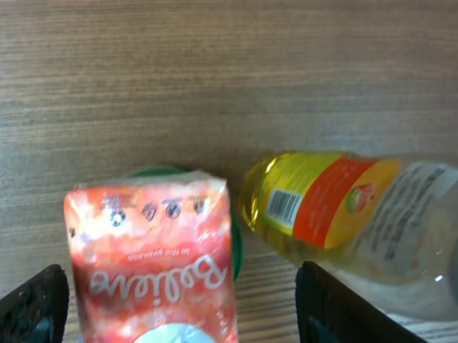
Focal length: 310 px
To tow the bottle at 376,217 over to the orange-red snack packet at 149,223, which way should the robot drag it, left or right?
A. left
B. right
A.
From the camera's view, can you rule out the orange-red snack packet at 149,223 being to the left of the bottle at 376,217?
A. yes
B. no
B.
